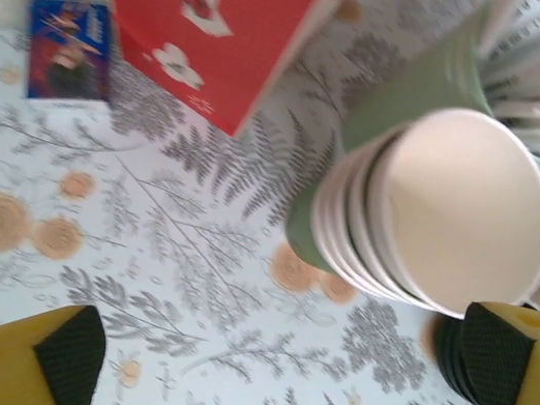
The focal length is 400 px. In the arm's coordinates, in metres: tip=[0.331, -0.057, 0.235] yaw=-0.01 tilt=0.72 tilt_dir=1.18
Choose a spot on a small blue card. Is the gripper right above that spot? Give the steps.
Small blue card: at (69, 50)
Where the gripper would land: (191, 280)
Error right in the image ~ -0.090 m
Error up in the image ~ 0.157 m
Image right, in the arm's axes = (cos(yaw), sin(yaw)) = (cos(-0.01), sin(-0.01)) = (1.000, -0.010)
Image up, in the arm's axes = (-sin(yaw), cos(yaw)) = (0.010, 1.000)
Move = error right * image right + error up * image up = -0.090 * (1.000, -0.010) + 0.157 * (0.010, 1.000) = (-0.088, 0.158) m
Goal = tip + move = (0.331, -0.057) + (-0.088, 0.158) = (0.243, 0.101) m
Distance to move = sqrt((-0.088)**2 + 0.158**2) = 0.181 m
Lined up (within 0.02 m)? 0.181 >= 0.02, so no
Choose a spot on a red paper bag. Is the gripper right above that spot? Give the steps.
Red paper bag: at (230, 8)
Where the gripper would land: (191, 280)
Error right in the image ~ 0.001 m
Error up in the image ~ 0.127 m
Image right, in the arm's axes = (cos(yaw), sin(yaw)) = (cos(-0.01), sin(-0.01)) = (1.000, -0.010)
Image up, in the arm's axes = (-sin(yaw), cos(yaw)) = (0.010, 1.000)
Move = error right * image right + error up * image up = 0.001 * (1.000, -0.010) + 0.127 * (0.010, 1.000) = (0.002, 0.127) m
Goal = tip + move = (0.331, -0.057) + (0.002, 0.127) = (0.333, 0.070) m
Distance to move = sqrt(0.002**2 + 0.127**2) = 0.127 m
Lined up (within 0.02 m)? 0.127 >= 0.02, so no
